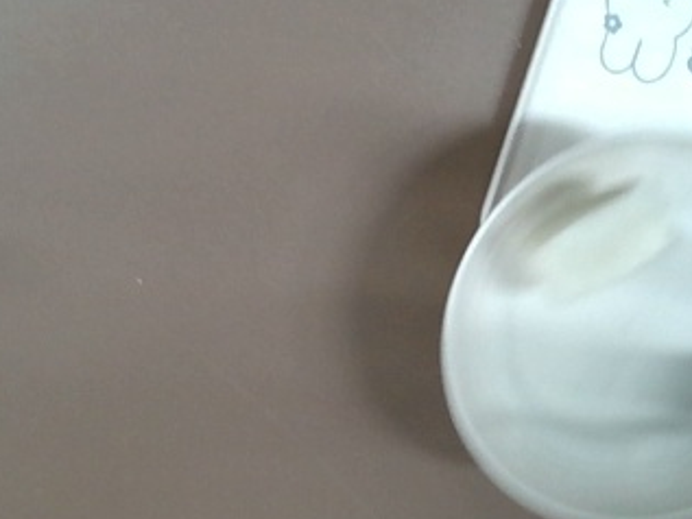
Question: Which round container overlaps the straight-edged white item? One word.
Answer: Bowl

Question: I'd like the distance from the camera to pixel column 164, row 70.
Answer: 41.8 centimetres

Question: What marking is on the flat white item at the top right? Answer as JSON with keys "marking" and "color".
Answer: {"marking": "line drawing with a small flower", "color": "blue-grey"}

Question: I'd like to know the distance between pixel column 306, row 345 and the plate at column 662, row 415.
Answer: 20.1 centimetres

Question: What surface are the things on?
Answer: They are on a plain, smooth greyish-brown surface.

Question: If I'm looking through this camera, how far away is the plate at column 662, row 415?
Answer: 46.7 centimetres

